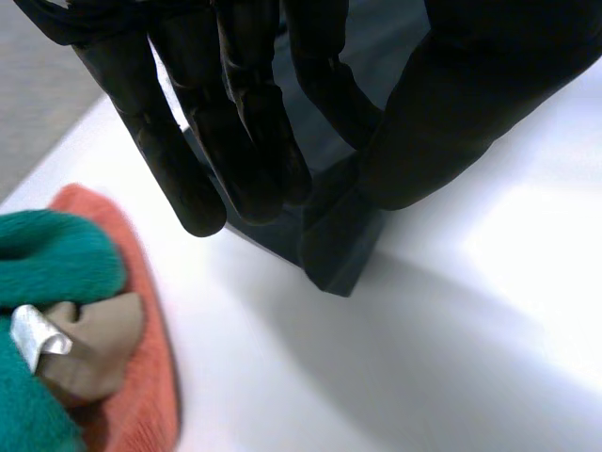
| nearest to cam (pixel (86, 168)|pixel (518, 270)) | pixel (518, 270) |
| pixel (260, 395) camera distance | 19.4 cm |
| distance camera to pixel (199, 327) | 23.7 cm |
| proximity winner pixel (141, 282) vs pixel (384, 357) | pixel (384, 357) |
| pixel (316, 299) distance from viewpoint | 21.3 cm |
